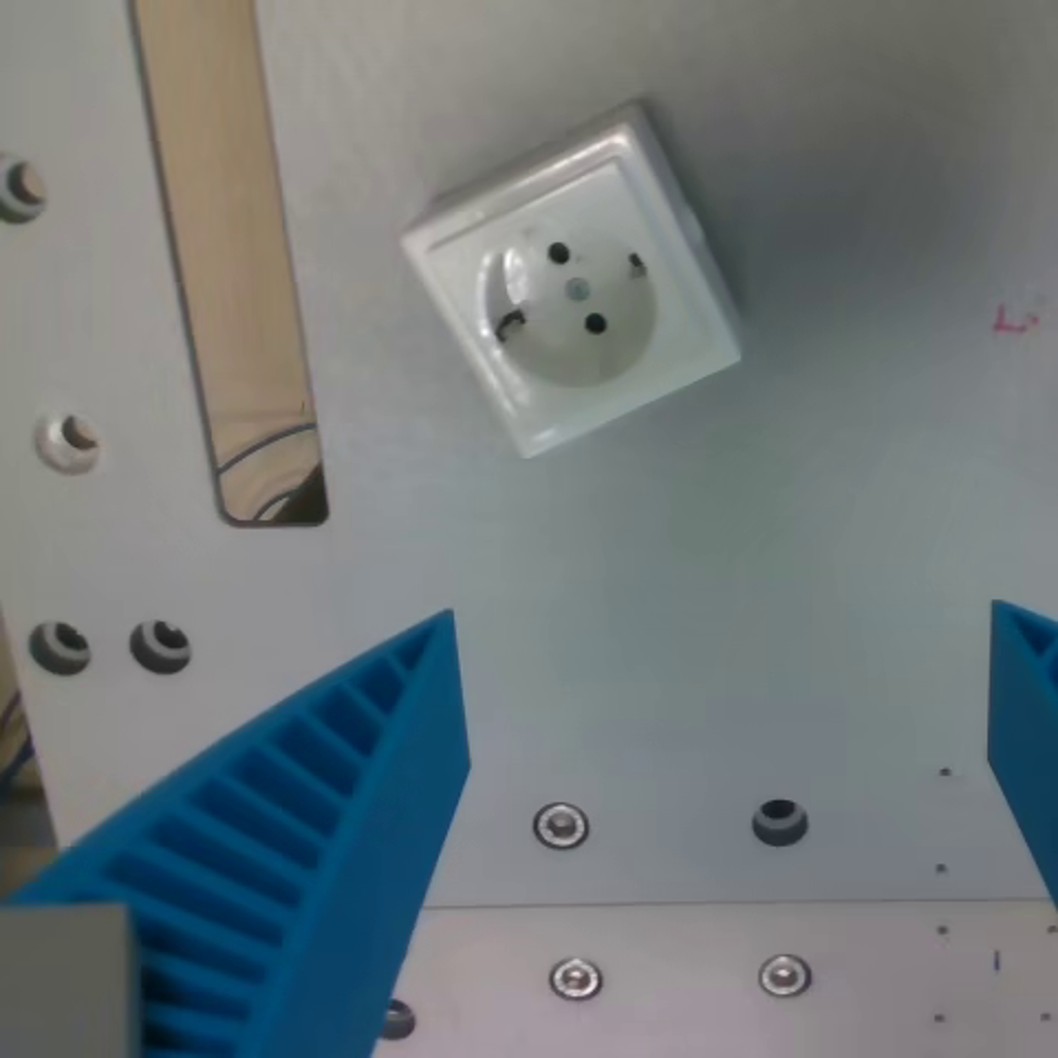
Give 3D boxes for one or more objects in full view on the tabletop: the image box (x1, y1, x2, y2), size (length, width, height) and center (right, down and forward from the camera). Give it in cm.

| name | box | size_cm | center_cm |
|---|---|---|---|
| white power socket | [403, 106, 741, 456] | [6.2, 6.1, 5.1] | [1.5, -6.4, 33.7] |

